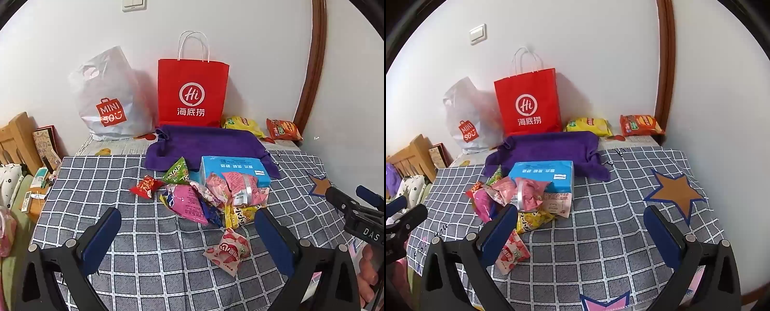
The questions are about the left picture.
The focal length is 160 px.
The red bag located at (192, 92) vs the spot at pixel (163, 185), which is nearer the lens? The spot at pixel (163, 185).
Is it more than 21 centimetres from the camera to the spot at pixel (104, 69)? Yes.
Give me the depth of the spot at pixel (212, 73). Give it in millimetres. 463 millimetres.
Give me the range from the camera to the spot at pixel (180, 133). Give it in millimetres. 563 millimetres.
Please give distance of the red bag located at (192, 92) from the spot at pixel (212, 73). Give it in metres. 0.094 metres.
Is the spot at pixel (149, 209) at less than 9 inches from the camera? No.
